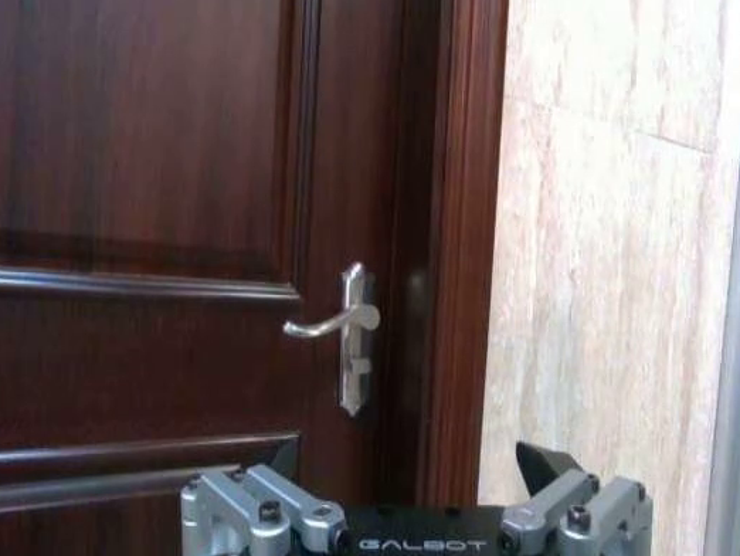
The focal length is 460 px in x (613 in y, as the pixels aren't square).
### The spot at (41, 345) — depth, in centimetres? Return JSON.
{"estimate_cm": 48.2}

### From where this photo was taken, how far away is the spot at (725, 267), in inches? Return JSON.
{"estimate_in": 28.8}

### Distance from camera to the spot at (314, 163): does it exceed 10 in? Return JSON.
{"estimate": true}

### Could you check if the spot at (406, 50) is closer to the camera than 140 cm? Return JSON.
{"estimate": true}

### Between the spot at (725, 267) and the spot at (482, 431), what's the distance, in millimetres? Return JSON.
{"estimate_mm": 498}

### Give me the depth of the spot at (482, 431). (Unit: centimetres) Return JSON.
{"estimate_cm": 56.5}

